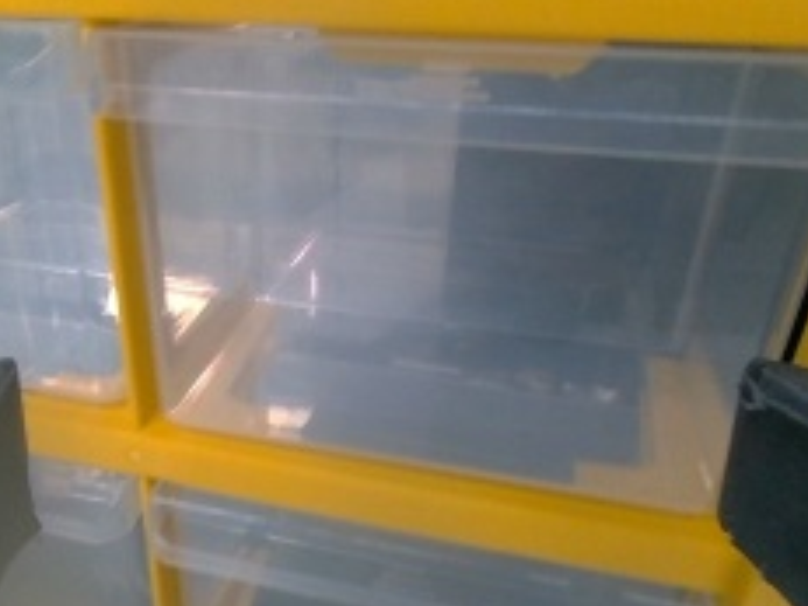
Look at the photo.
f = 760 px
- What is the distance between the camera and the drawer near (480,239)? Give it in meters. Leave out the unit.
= 0.129
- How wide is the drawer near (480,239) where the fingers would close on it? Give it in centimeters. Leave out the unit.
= 11.2
